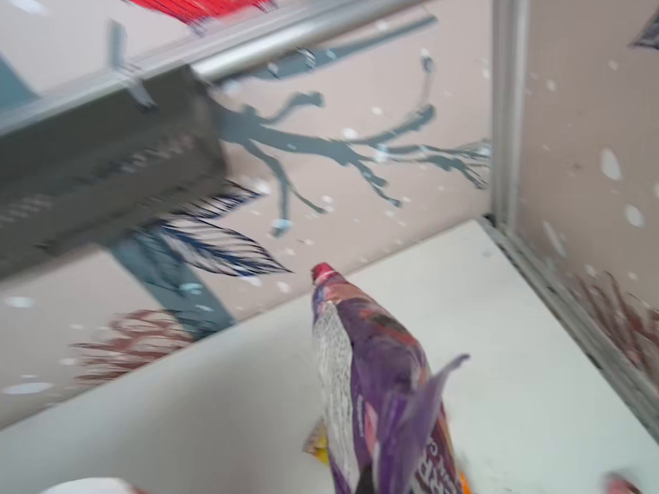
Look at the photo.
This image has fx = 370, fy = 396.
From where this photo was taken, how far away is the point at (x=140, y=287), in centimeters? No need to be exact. 67
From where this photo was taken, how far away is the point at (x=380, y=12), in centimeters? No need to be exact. 47
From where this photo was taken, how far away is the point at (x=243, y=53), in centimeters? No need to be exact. 47
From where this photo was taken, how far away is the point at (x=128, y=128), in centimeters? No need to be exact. 47
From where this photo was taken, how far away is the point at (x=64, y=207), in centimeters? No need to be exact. 38
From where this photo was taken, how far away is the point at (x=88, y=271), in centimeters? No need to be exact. 63
